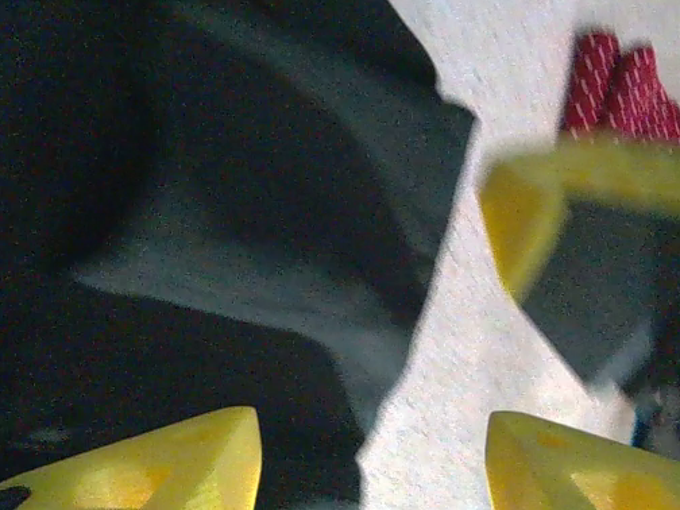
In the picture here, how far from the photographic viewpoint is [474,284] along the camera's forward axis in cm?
34.4

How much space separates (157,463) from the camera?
0.072 m

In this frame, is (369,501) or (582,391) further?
(582,391)

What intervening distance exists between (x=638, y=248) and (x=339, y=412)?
16.1 cm

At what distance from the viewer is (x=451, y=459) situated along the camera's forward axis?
1.199ft

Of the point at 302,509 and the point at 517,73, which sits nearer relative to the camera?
the point at 302,509

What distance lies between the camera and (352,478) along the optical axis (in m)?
0.245

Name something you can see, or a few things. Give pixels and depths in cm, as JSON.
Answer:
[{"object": "red skirt", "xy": [621, 84], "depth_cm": 38.1}]

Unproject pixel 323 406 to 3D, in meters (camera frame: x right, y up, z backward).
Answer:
(-0.007, -0.067, -0.233)

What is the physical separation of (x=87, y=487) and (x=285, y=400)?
0.151m

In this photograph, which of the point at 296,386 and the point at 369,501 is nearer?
the point at 296,386

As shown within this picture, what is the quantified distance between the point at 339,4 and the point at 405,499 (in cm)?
28.9

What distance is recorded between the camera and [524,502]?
7.2 centimetres

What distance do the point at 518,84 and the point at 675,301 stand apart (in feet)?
0.846

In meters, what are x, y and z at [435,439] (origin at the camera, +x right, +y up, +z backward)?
(0.063, -0.121, -0.346)

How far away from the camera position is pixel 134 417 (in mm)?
174

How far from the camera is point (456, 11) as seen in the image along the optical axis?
28.2 centimetres

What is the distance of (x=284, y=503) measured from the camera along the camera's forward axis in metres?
0.216
